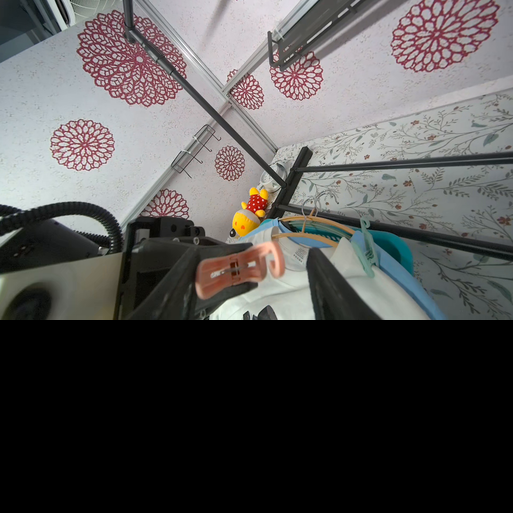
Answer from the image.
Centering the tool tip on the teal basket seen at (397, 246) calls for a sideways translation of 8.2 inches right.
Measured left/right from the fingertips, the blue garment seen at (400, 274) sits 7.1 inches right.
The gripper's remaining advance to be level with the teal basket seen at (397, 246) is 4.7 inches.
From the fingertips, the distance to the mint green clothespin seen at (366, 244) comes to 9.1 inches.
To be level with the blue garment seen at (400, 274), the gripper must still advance 3.0 inches.
